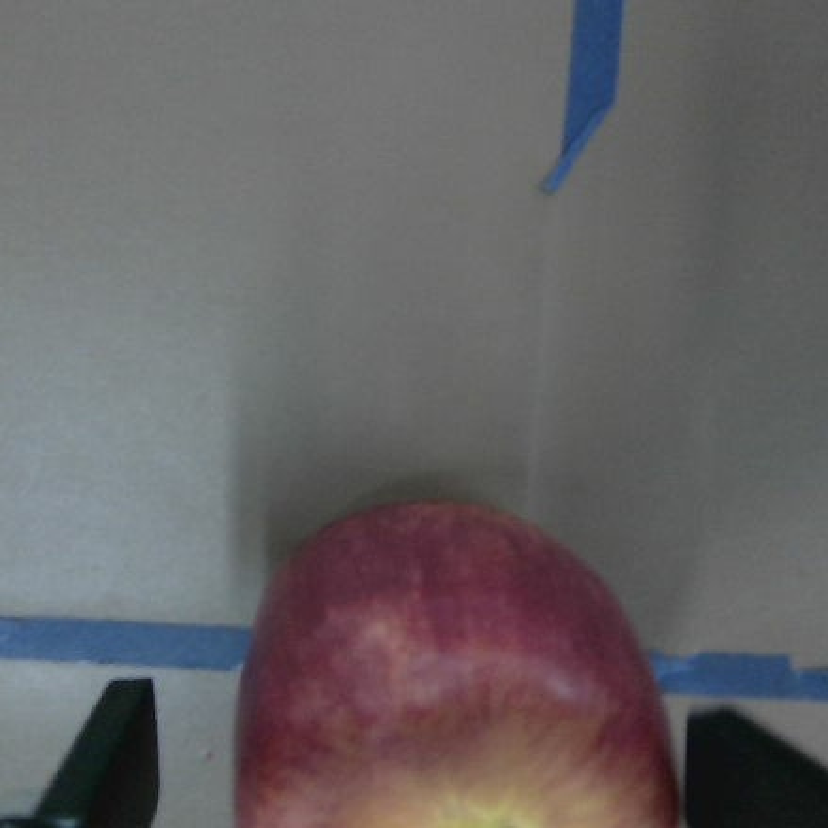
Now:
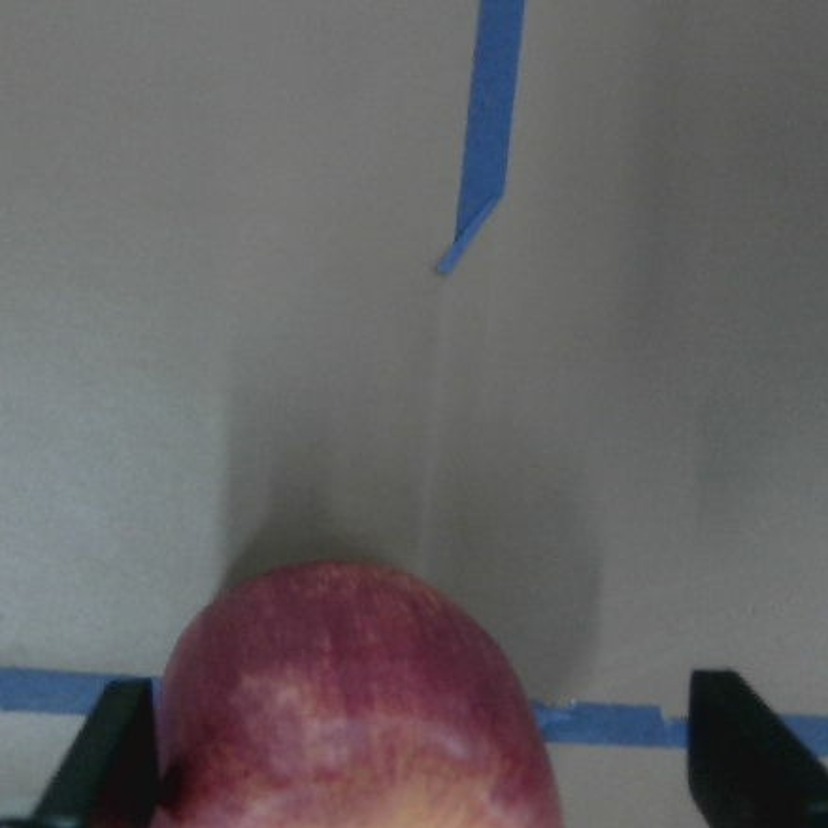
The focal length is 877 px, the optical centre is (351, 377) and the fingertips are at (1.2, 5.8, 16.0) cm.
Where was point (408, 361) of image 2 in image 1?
[513, 287]
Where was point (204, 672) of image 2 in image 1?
[291, 608]
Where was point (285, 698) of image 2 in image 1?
[373, 633]
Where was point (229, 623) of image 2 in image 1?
[317, 559]
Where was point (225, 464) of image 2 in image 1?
[321, 405]
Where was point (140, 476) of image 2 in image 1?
[233, 419]
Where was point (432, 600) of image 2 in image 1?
[534, 537]
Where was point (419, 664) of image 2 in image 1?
[517, 599]
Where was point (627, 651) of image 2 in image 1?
[752, 596]
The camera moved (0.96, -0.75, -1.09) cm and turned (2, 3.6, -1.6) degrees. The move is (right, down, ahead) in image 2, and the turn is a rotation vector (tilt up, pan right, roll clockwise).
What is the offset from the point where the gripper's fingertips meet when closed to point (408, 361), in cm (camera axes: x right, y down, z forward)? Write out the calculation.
Match in image 1: (513, 287)
Lens distortion: small
Without the rotation = (513, 287) rotated by (-2, -3.6, 1.6) degrees = (458, 322)
Shift in x = 458 − 408 = 50 px
Pixels from centre = 458 − 351 = 107 px
Depth = (focal length × move right − pixels from centre × move ahead) / shift = (877 × 0.96 − 107 × (-1.09)) / 50 = (841.92 − (-116.63)) / 50 = 958.55 / 50 = 19.2 cm
Right of the camera = (x − centre x) × depth / focal length = (408 − 351) × 19.2 / 877 = 1.2 cm
Down from the camera = (y − centre y) × depth / focal length = (361 − 377) × 19.2 / 877 = -0.4 cm
Offset = (right, down, depth) − fingertips = (1.2, -0.4, 19.2) − (1.2, 5.8, 16.0) = (0.0, -6.2, 3.2) cm
Between the fingers? no
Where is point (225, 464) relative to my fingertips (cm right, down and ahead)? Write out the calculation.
Match in image 1: (321, 405)
Lens distortion: small
Without the rotation = (321, 405) rotated by (-2, -3.6, 1.6) degrees = (264, 434)
Shift in x = 264 − 225 = 39 px
Pixels from centre = 264 − 351 = -87 px
Depth = (focal length × move right − pixels from centre × move ahead) / shift = (877 × 0.96 − (-87) × (-1.09)) / 39 = (841.92 − 94.83) / 39 = 747.09 / 39 = 19.2 cm
Right of the camera = (x − centre x) × depth / focal length = (225 − 351) × 19.2 / 877 = -2.8 cm
Down from the camera = (y − centre y) × depth / focal length = (464 − 377) × 19.2 / 877 = 1.9 cm
Offset = (right, down, depth) − fingertips = (-2.8, 1.9, 19.2) − (1.2, 5.8, 16.0) = (-4.0, -3.9, 3.2) cm
Between the fingers? no
